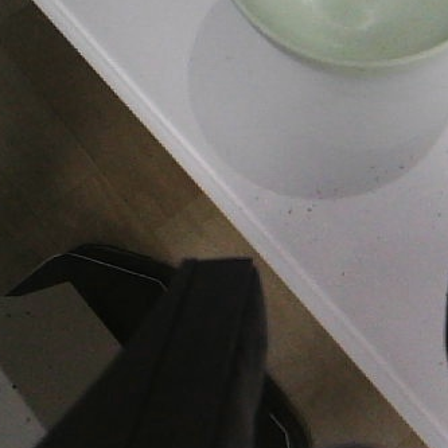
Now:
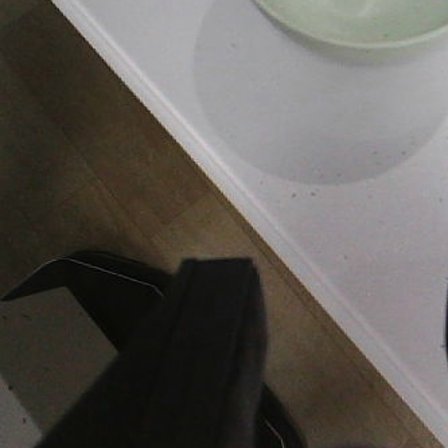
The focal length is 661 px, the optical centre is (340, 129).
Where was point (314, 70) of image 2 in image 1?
[310, 82]
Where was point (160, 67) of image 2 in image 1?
[155, 80]
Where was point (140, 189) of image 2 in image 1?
[143, 182]
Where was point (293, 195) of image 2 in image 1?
[290, 211]
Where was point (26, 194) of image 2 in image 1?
[29, 188]
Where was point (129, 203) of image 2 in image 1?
[132, 197]
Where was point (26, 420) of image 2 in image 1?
[30, 420]
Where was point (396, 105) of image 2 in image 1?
[393, 118]
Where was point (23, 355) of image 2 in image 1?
[27, 354]
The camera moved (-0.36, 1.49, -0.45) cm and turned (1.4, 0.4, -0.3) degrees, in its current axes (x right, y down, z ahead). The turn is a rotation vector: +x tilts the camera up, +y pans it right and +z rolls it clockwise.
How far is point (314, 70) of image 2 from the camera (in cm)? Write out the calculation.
Match in image 1: (310, 82)
Lens distortion: small
With the camera's turn undone = (310, 82) rotated by (-1.4, -0.4, 0.3) degrees = (306, 98)
Disparity in y = 98 − 70 = 28 px
Pixels from centre = 98 − 129 = -31 px
Depth = (focal length × move down − pixels from centre × move ahead) / disparity = (661 × 1.49 − (-31) × (-0.45)) / 28 = (984.89 − 13.95) / 28 = 970.94 / 28 = 34.7 cm
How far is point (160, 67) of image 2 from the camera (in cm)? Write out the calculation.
Match in image 1: (155, 80)
Lens distortion: small
With the camera's turn undone = (155, 80) rotated by (-1.4, -0.4, 0.3) degrees = (151, 95)
Disparity in y = 95 − 67 = 28 px
Pixels from centre = 95 − 129 = -34 px
Depth = (focal length × move down − pixels from centre × move ahead) / disparity = (661 × 1.49 − (-34) × (-0.45)) / 28 = (984.89 − 15.3) / 28 = 969.59 / 28 = 34.6 cm
